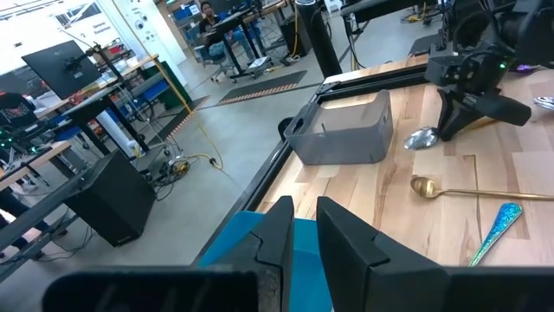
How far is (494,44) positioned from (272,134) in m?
2.44

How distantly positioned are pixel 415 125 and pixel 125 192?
2.40m

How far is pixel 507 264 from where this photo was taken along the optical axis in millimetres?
296

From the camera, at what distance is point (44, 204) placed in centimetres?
213.2

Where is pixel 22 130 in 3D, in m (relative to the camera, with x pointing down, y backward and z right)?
(-0.237, -2.344, -2.176)

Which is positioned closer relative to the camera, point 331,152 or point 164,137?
point 331,152

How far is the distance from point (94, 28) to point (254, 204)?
5.61 metres

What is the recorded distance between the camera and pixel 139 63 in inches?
158.20

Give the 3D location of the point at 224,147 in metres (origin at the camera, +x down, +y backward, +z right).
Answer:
(-0.115, -3.009, -0.588)

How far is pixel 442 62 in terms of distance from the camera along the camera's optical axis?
1.416 ft

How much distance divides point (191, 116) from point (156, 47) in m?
2.01

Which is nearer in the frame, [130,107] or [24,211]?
[24,211]

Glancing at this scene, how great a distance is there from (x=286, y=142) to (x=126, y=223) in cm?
203.4

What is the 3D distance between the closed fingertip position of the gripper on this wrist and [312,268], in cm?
31.5

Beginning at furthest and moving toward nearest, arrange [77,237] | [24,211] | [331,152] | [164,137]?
1. [164,137]
2. [77,237]
3. [24,211]
4. [331,152]

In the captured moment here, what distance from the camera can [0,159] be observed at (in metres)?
2.31

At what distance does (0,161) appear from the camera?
7.584ft

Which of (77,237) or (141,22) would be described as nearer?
(77,237)

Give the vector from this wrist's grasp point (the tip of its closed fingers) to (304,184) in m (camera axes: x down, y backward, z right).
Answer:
(0.031, -0.440, 0.038)

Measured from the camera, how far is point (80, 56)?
282.2 cm

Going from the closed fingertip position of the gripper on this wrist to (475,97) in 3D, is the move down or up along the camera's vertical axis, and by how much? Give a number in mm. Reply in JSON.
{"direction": "up", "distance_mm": 111}

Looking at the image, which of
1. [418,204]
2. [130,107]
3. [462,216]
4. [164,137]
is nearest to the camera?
[462,216]

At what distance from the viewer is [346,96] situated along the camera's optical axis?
2.509ft

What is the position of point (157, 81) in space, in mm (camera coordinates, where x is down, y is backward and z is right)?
(-1191, -4347, -1893)

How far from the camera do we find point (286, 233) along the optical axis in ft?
0.24

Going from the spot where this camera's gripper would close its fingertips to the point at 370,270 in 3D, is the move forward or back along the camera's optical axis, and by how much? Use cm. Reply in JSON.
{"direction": "back", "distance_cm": 5.1}

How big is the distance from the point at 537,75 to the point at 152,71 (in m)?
5.00
